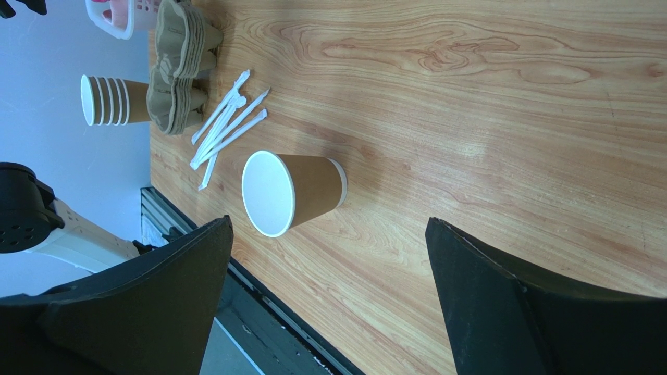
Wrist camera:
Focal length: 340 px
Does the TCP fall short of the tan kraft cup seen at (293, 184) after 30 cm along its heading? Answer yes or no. No.
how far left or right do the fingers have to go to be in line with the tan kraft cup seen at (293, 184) 3.3 cm to the left.
